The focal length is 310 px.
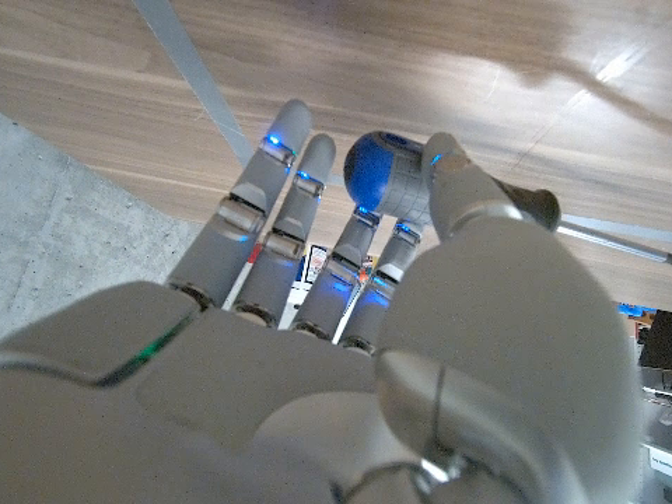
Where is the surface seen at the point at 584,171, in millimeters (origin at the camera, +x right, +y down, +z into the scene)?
(162, -48, 190)

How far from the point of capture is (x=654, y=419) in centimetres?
172.6

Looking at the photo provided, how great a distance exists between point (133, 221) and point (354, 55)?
18.12 inches

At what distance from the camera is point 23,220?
0.339 m

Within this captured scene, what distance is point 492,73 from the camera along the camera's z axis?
141 mm

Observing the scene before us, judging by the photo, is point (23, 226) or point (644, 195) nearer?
point (644, 195)

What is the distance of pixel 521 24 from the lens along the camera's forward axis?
118mm

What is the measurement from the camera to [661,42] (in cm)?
11.1

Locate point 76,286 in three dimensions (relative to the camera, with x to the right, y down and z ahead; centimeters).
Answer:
(-31.9, 4.0, 40.9)

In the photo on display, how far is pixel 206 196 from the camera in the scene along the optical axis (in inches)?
16.06

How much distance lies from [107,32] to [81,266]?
0.329m

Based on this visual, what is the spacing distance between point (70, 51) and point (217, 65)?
9.5 cm

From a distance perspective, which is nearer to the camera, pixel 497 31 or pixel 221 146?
pixel 497 31

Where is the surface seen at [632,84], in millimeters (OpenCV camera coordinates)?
(131, -68, 129)

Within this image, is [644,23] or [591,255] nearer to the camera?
[644,23]

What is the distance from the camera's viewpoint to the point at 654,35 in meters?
0.109

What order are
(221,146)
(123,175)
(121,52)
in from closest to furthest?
(121,52) → (221,146) → (123,175)

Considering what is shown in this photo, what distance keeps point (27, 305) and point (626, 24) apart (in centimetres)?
51.7

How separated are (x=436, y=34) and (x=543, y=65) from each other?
0.049 m

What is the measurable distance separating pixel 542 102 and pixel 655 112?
0.169 ft

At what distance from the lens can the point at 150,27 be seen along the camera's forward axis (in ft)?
0.548

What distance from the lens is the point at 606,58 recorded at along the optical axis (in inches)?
4.79

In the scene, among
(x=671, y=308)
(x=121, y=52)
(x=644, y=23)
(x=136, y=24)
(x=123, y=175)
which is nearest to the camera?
(x=644, y=23)
